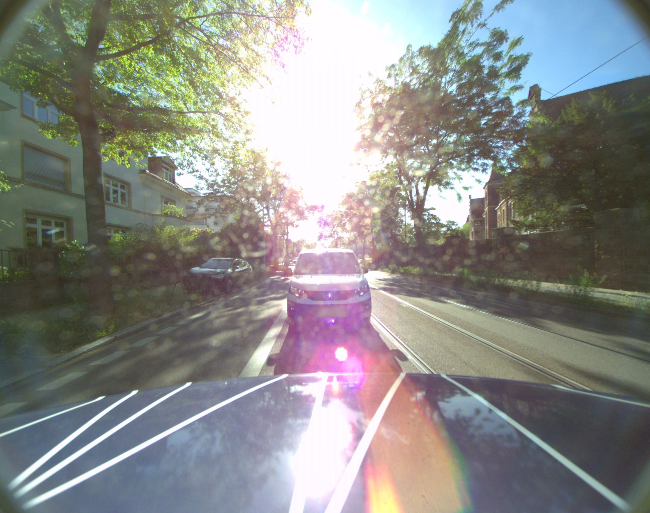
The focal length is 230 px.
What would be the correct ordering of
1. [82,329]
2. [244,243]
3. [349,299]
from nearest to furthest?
[349,299]
[82,329]
[244,243]

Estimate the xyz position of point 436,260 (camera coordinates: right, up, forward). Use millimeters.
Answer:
(9545, -85, 19810)

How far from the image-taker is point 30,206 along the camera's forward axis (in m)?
10.7

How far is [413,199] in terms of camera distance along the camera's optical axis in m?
14.7

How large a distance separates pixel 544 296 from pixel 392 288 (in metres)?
5.55

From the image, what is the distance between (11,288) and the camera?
6.14 m

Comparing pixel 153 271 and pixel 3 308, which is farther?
pixel 153 271

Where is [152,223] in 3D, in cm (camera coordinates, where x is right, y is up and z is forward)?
(-1408, 288, 1854)

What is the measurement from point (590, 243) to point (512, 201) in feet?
26.8

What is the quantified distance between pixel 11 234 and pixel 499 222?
217 feet

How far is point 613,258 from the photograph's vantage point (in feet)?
25.8

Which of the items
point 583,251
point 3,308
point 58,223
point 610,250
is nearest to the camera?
point 3,308

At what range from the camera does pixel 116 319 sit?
5329 millimetres

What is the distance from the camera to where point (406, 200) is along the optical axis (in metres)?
15.4

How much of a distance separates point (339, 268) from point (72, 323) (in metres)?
6.48

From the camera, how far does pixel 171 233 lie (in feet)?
58.1

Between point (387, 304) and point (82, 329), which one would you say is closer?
point (82, 329)

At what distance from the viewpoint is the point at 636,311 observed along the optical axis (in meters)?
5.25

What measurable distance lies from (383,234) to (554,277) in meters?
32.7

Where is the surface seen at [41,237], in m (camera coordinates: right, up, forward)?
(-13.98, 1.04, 11.19)

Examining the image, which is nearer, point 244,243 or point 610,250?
point 610,250

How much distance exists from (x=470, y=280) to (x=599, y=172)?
315 inches

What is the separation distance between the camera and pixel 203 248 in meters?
21.6
